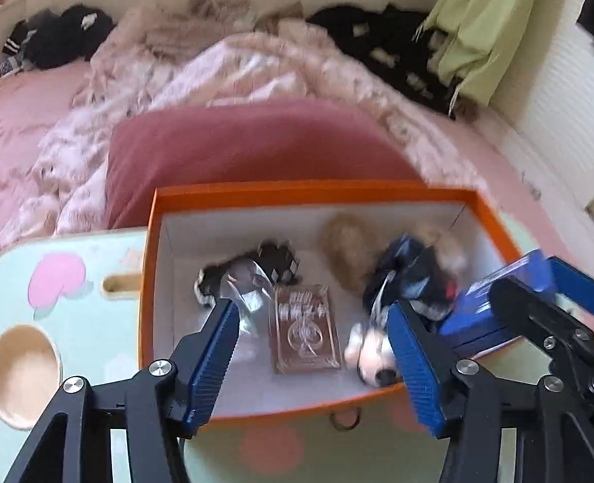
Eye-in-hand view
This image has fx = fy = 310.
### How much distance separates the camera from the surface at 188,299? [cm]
20.0 cm, roughly.

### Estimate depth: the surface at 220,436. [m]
Depth: 0.153 m.

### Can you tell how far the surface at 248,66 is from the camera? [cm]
It's about 51.4 cm away.

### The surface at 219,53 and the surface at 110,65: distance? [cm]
Around 40.4 cm, point to point.

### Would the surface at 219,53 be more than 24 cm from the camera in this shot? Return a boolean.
True

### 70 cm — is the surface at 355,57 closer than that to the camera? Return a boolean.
False

